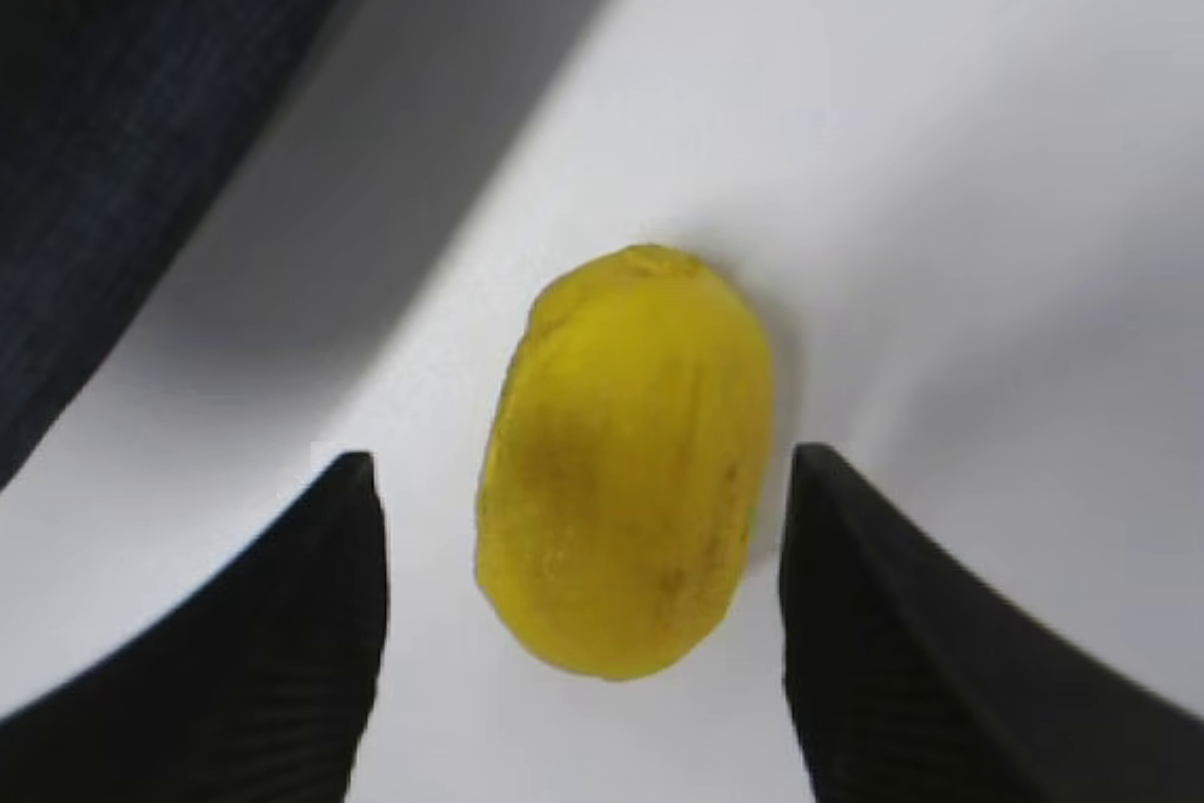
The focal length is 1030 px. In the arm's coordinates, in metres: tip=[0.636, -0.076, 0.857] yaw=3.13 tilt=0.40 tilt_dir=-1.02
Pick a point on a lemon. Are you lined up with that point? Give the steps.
Lemon: pixel (624, 455)
Spot straight below the gripper: (618, 456)
Error right in the image ≈ 0.001 m
Error up in the image ≈ 0.000 m
Image right, in the arm's axes = (cos(yaw), sin(yaw)) = (cos(3.13), sin(3.13)) = (-1.000, 0.012)
Image up, in the arm's axes = (-sin(yaw), cos(yaw)) = (-0.012, -1.000)
Move = error right * image right + error up * image up = 0.001 * (-1.000, 0.012) + 0.000 * (-0.012, -1.000) = (-0.001, 0.000) m
New position = tip + move = (0.636, -0.076) + (-0.001, 0.000) = (0.635, -0.076) m
Length of the move = sqrt((-0.001)^2 + 0.000^2) = 0.001 m
Lined up (within 0.02 m)? 0.001 < 0.02, so yes
